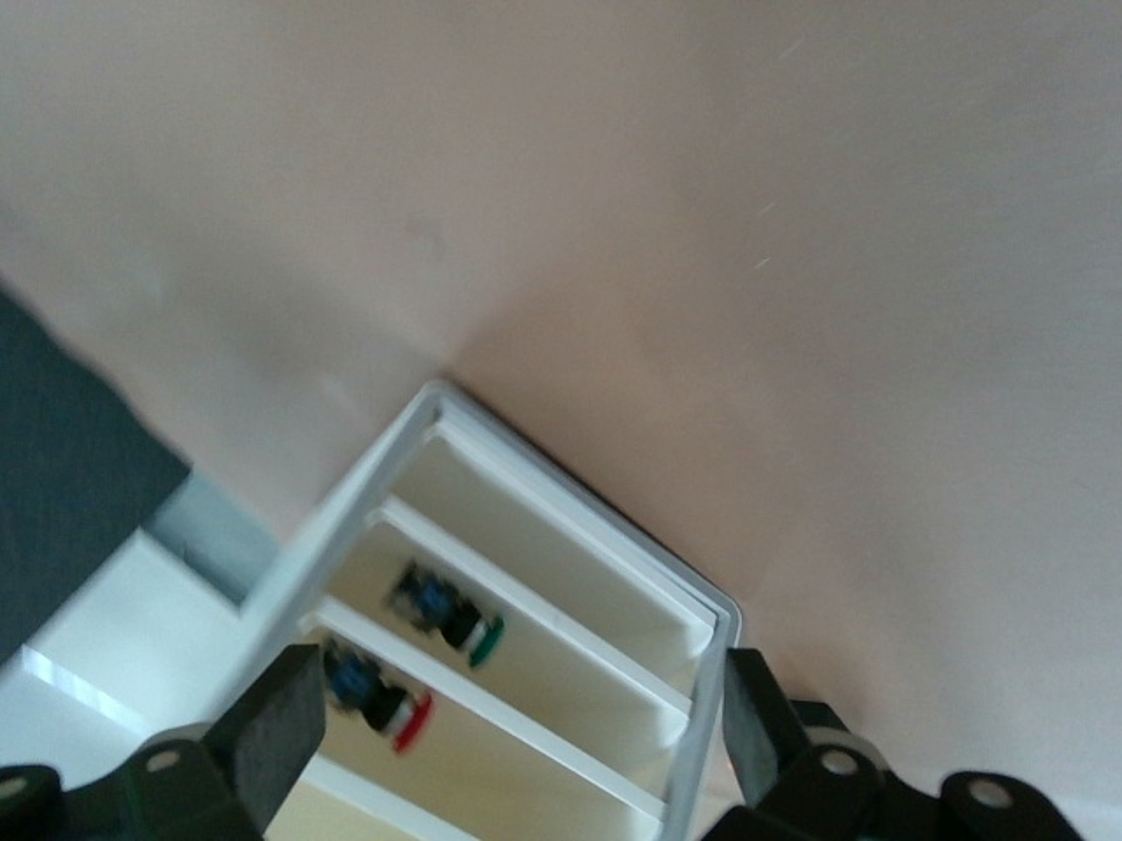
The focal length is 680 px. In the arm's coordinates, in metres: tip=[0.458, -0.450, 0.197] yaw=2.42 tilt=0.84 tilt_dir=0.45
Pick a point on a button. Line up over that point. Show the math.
Button: at (381, 705)
Going straight down, the gripper lands at: (729, 238)
Offset right in the picture: about -0.127 m
Offset up in the picture: about -0.248 m
Picture right, in the arm's axes = (cos(yaw), sin(yaw)) = (cos(2.42), sin(2.42)) = (-0.751, 0.661)
Picture up, in the arm's axes = (-sin(yaw), cos(yaw)) = (-0.661, -0.751)
Move = offset right * picture right + offset up * picture up = -0.127 * (-0.751, 0.661) + (-0.248) * (-0.661, -0.751) = (0.259, 0.102) m
Target = tip + move = (0.458, -0.450) + (0.259, 0.102) = (0.717, -0.348) m
Length of the move = sqrt(0.259^2 + 0.102^2) = 0.278 m
Lined up to begin with (within 0.02 m)? 0.278 >= 0.02, so no
